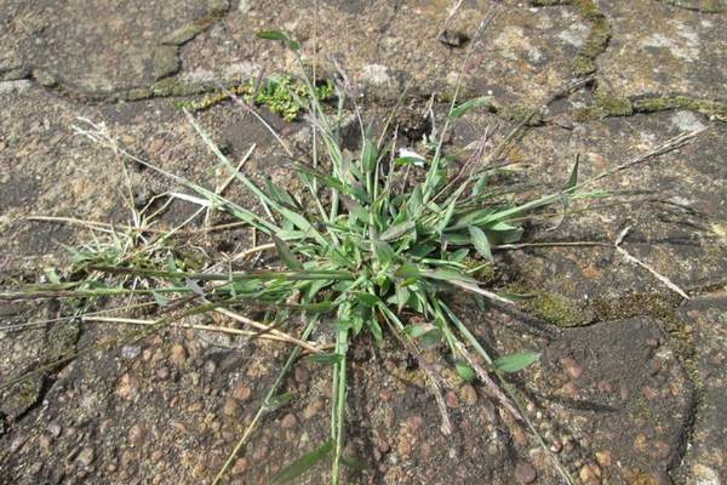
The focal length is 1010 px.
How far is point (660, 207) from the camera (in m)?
0.604
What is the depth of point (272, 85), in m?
0.663
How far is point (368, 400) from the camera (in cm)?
54.1
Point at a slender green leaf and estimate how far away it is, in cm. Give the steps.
Position in the image: (516, 361)
Endpoints: (494, 366), (539, 355)
Size in pixels = √((539 - 494)² + (366 - 355)²) = 46 px
Real size ≈ 2.3 cm
Distance = focal length × real size / size in pixels = 1010 × 2.3 / 46 = 50.5 cm
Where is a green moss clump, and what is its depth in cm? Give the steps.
Position in the image: (268, 96)
Endpoints: (175, 103), (333, 91)
Size in pixels = √((333 - 175)² + (103 - 91)²) = 158 px
Real size ≈ 10.4 cm
Distance = focal length × real size / size in pixels = 1010 × 10.4 / 158 = 66.5 cm
